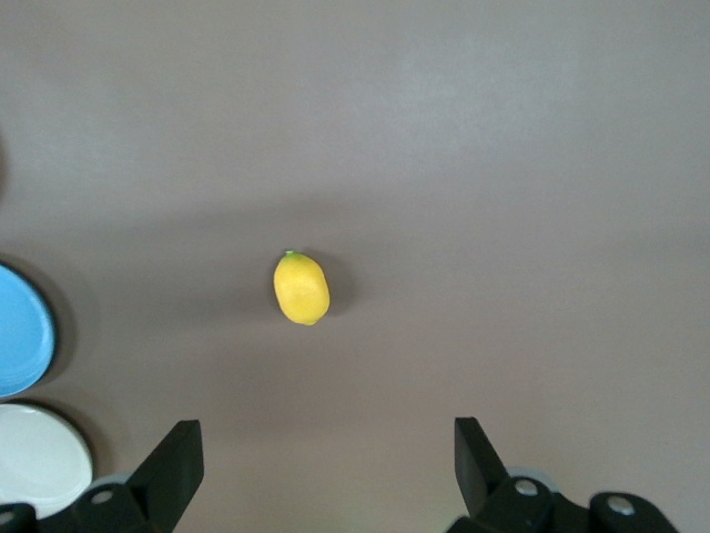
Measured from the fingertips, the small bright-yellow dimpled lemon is 337 millimeters away.
